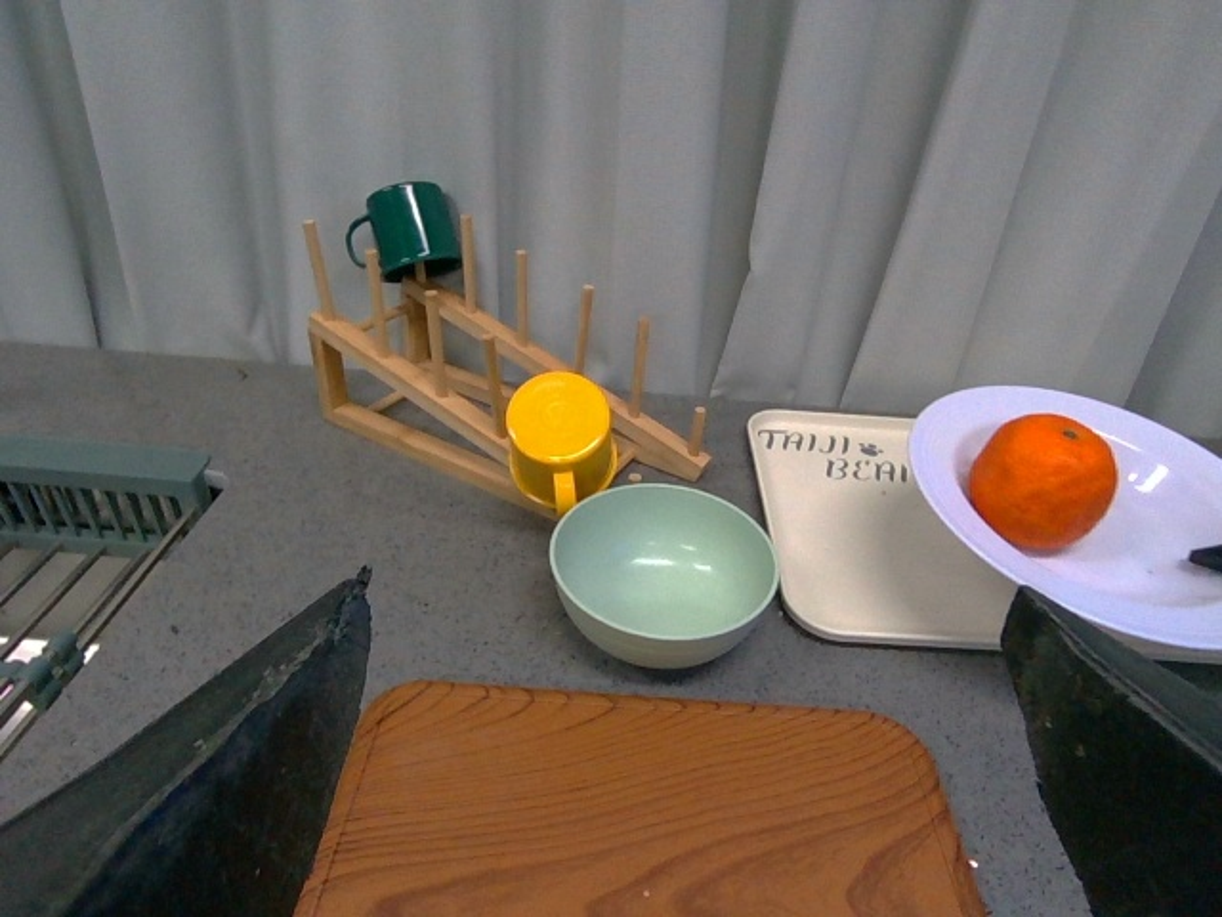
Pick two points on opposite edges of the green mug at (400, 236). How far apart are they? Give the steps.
Actual size ≈ 7.2 cm
Opposite edges: (391, 186), (408, 273)
Size in pixels = √((408 - 391)² + (273 - 186)²) = 89 px
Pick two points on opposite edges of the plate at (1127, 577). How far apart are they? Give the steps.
Actual size ≈ 19.6 cm
Opposite edges: (912, 438), (1190, 550)
Size in pixels = √((1190 - 912)² + (550 - 438)²) = 300 px
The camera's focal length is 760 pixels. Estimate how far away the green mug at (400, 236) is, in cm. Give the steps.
Depth = focal length × actual size / size in pixels = 760 × 7.2 / 89 = 61.5 cm
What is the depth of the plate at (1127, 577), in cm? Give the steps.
Depth = focal length × actual size / size in pixels = 760 × 19.6 / 300 = 49.7 cm
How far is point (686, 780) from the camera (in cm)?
38.5
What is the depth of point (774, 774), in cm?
39.2
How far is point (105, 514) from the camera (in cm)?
61.2
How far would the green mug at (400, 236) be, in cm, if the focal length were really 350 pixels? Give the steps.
Depth = focal length × actual size / size in pixels = 350 × 7.2 / 89 = 28.3 cm
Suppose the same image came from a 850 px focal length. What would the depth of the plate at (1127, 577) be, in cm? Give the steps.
Depth = focal length × actual size / size in pixels = 850 × 19.6 / 300 = 55.5 cm
